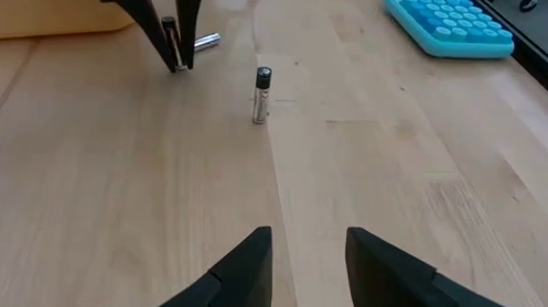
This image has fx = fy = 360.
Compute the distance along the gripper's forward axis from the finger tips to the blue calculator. 312 millimetres
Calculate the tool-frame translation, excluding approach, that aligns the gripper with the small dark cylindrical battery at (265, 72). left: 19 millimetres, up: 38 millimetres
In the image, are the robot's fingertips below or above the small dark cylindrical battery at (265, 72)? below
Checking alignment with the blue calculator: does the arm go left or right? right
